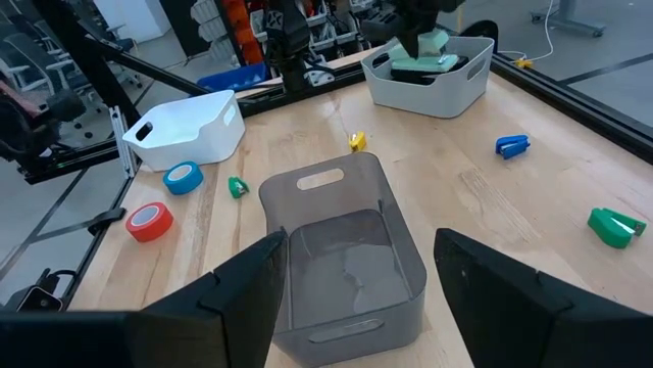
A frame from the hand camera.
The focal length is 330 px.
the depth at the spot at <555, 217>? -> 346 millimetres
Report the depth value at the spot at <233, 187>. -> 507 millimetres
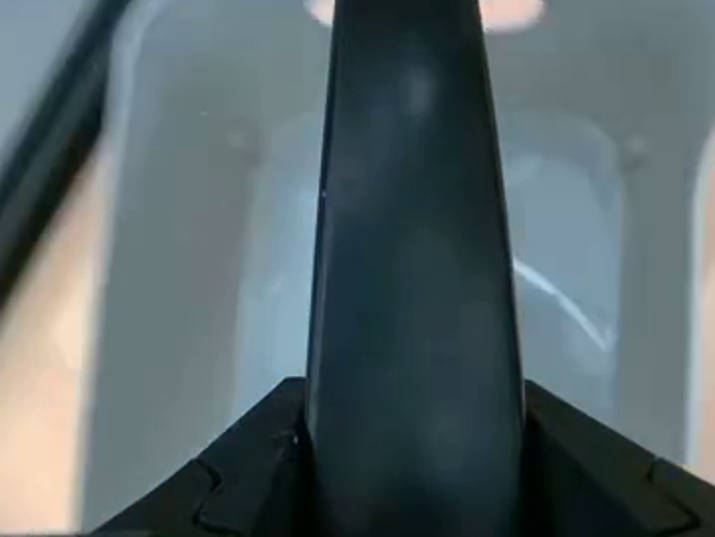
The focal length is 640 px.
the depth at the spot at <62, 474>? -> 231 millimetres
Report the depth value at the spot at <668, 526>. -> 60 millimetres
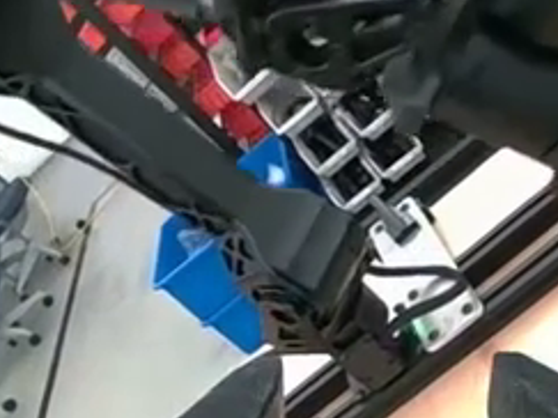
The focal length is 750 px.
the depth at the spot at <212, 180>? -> 461 millimetres
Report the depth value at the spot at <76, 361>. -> 3517 millimetres
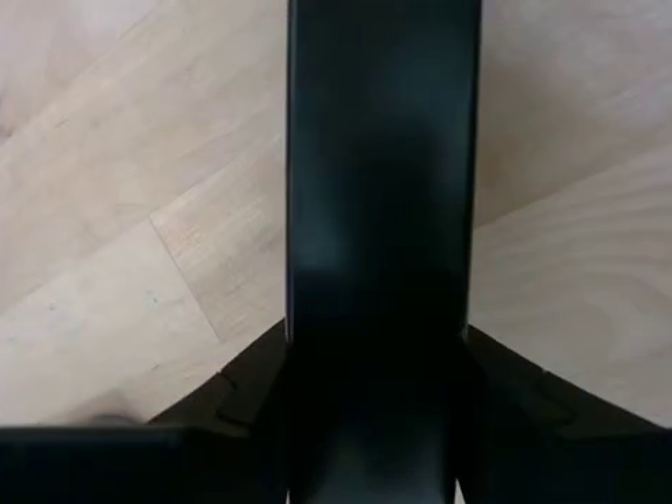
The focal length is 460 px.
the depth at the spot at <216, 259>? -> 143 millimetres
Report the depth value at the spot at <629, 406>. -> 120 millimetres
